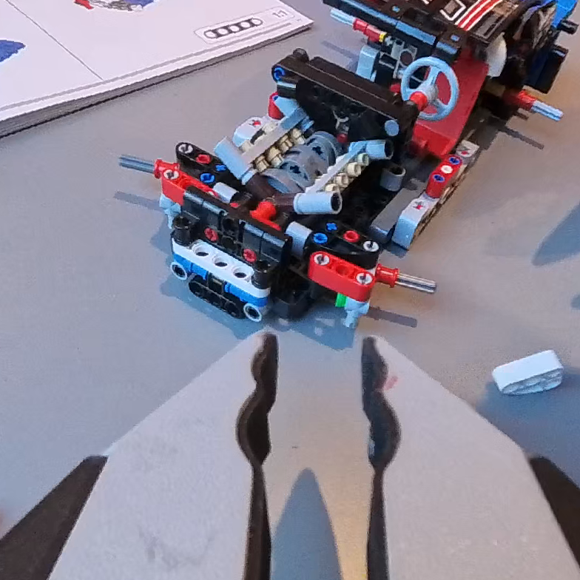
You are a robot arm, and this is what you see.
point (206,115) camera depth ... 12 in
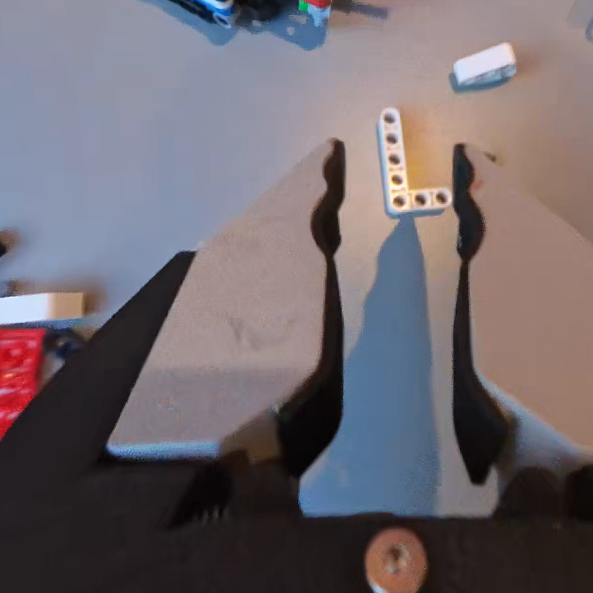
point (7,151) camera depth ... 8 in
